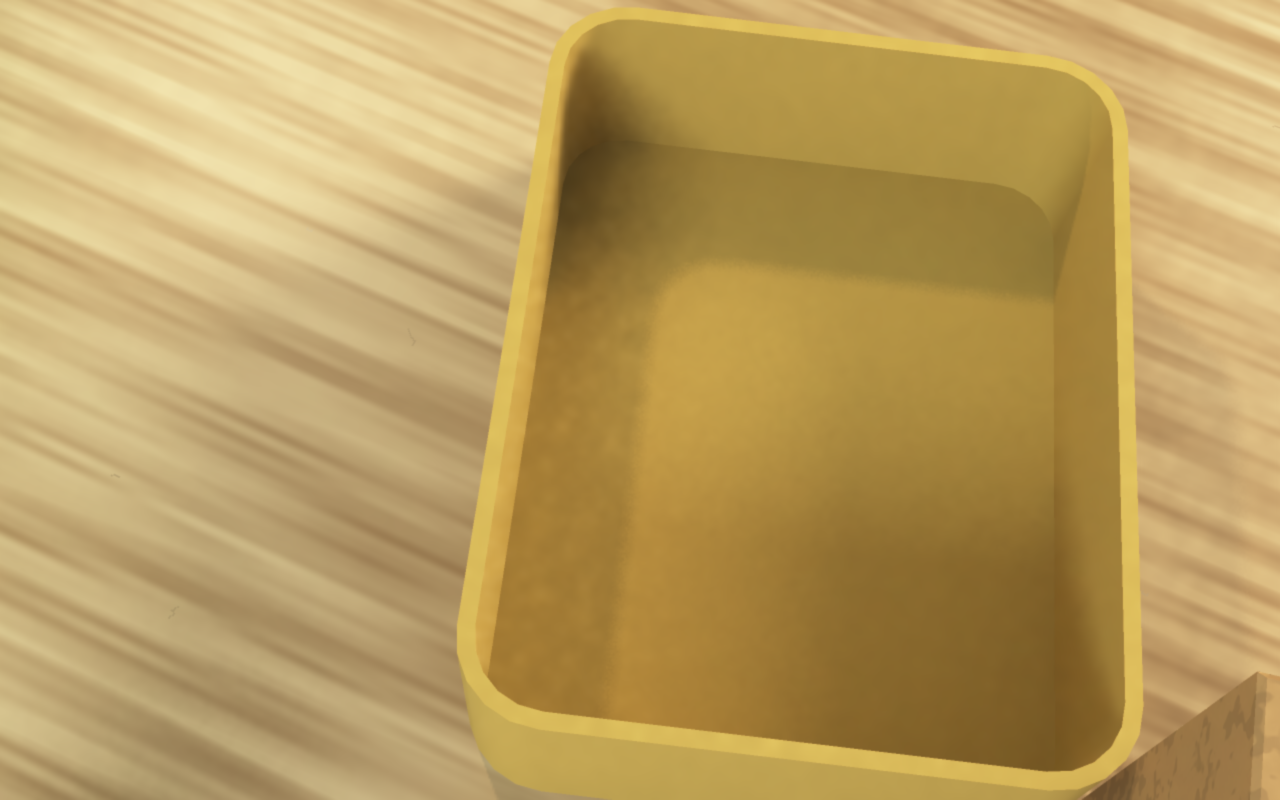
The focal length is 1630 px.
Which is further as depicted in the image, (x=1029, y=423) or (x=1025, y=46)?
(x=1025, y=46)

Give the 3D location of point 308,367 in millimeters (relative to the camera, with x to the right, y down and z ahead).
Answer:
(-54, -5, 268)

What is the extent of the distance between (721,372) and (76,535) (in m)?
0.105

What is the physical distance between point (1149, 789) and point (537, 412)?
11.0 centimetres

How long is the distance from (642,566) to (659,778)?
0.127 ft

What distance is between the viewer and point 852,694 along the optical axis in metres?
0.246

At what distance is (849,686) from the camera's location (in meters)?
0.246

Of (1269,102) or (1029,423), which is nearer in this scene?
(1029,423)

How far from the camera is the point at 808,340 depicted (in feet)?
0.890

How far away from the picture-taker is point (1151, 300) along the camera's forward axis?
0.923ft

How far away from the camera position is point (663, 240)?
278 millimetres

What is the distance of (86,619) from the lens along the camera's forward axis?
0.814ft

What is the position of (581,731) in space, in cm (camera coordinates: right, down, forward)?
(-0.7, 4.2, 20.8)

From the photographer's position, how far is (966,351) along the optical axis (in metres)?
0.272

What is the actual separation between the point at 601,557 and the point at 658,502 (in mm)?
13

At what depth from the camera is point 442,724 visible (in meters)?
0.244

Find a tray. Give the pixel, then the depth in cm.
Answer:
(811,426), 26.5 cm

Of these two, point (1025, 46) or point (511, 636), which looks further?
point (1025, 46)
